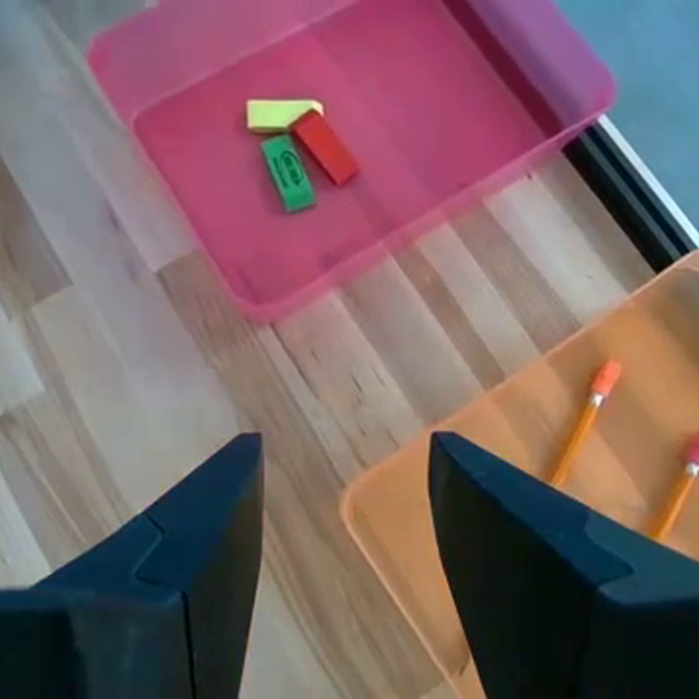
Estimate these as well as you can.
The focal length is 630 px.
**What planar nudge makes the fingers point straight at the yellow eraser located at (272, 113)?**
2.6 cm left, then 5.7 cm up

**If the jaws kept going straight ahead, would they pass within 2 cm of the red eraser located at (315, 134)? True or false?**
false

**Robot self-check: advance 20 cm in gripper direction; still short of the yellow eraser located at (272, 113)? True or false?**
true

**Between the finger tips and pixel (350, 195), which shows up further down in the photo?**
the finger tips

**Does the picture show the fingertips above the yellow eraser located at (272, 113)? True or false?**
false

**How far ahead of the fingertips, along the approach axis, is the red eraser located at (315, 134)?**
about 32.8 cm

